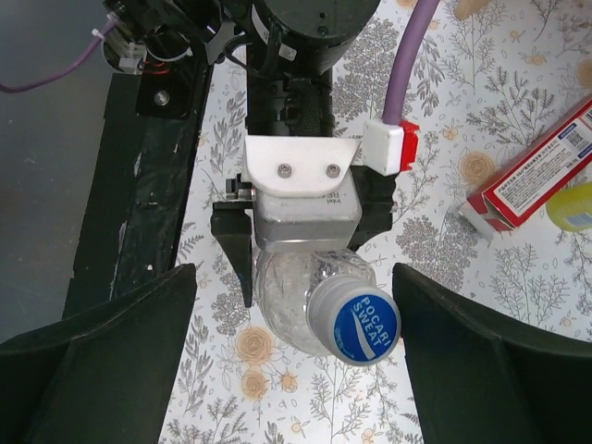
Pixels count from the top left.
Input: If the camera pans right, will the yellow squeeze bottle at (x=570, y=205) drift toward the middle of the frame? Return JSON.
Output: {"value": "yes"}
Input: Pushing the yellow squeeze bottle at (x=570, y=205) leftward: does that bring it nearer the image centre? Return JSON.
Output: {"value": "yes"}
